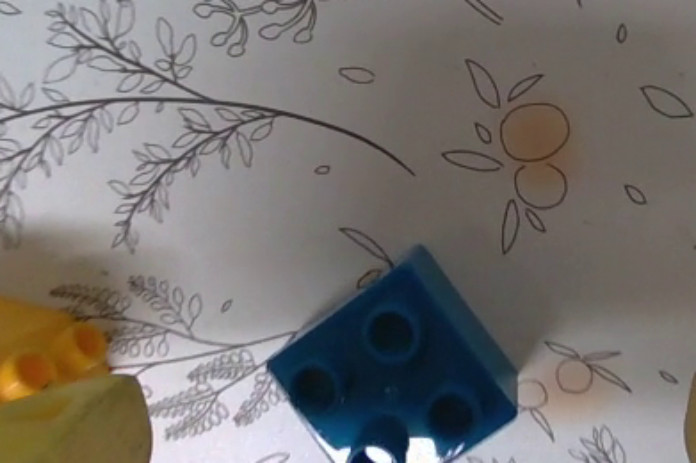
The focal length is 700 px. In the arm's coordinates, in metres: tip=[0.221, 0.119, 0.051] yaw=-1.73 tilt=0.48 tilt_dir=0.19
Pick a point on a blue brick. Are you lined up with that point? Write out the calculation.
Blue brick: pixel (396, 374)
Where the gripper would land: (439, 355)
Offset right in the picture ≈ -0.007 m
Offset up in the picture ≈ -0.004 m
Picture right, in the arm's axes = (cos(yaw), sin(yaw)) = (cos(-1.73), sin(-1.73)) = (-0.159, -0.987)
Picture up, in the arm's axes = (-sin(yaw), cos(yaw)) = (0.987, -0.159)
Move = offset right × picture right + offset up × picture up = -0.007 × (-0.159, -0.987) + (-0.004) × (0.987, -0.159) = (-0.003, 0.008) m
Goal = tip + move = (0.221, 0.119) + (-0.003, 0.008) = (0.218, 0.127) m
Distance to move = √((-0.003)² + 0.008²) = 0.009 m
Lined up (within 0.02 m)? 0.009 < 0.02, so yes
